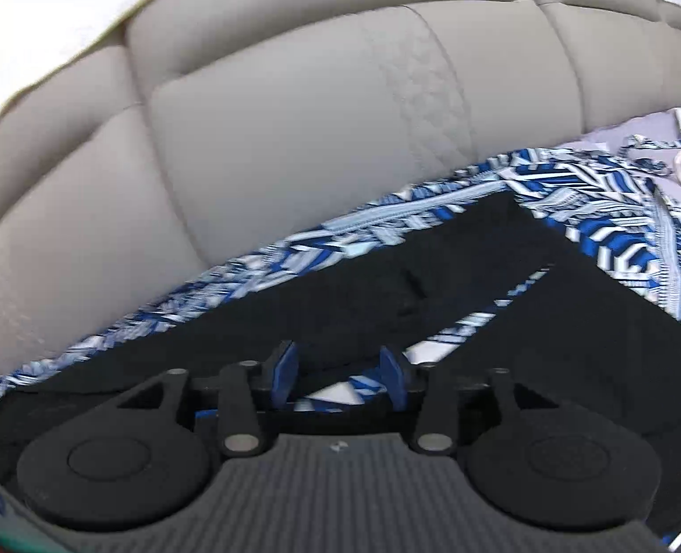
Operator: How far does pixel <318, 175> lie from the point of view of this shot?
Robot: about 33.4cm
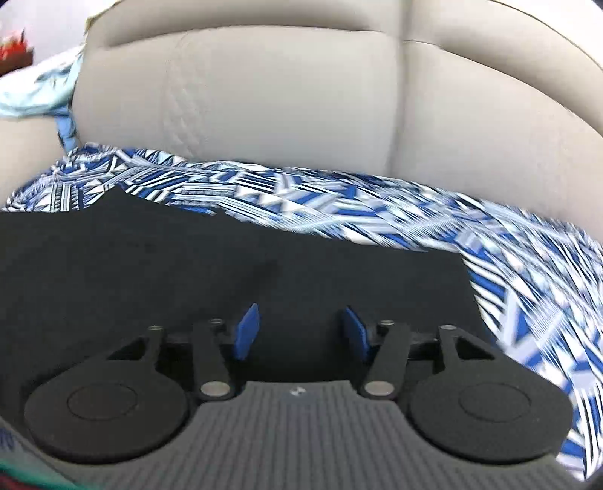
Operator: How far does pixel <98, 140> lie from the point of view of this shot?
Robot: about 42.3cm
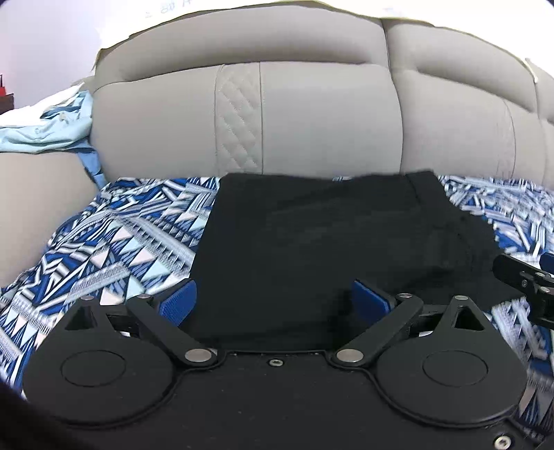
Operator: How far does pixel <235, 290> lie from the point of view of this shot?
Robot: about 19.1cm
